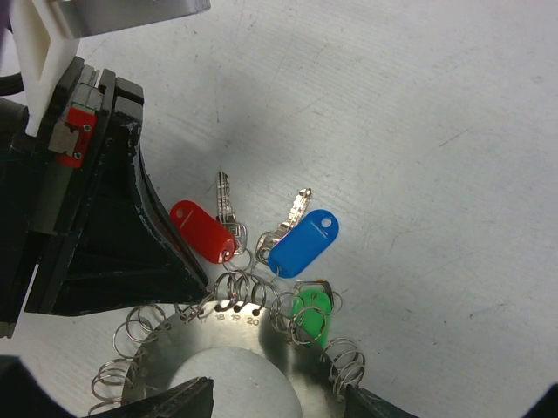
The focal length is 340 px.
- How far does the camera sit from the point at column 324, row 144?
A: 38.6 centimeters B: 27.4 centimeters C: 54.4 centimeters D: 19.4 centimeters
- D: 19.4 centimeters
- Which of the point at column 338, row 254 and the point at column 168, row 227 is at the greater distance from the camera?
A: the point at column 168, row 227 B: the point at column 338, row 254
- B: the point at column 338, row 254
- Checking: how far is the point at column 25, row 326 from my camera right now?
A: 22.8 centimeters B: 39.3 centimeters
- A: 22.8 centimeters
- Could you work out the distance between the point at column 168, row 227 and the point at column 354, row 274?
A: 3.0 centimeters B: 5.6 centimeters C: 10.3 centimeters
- C: 10.3 centimeters
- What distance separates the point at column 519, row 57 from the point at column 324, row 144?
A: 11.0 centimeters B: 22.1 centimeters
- A: 11.0 centimeters
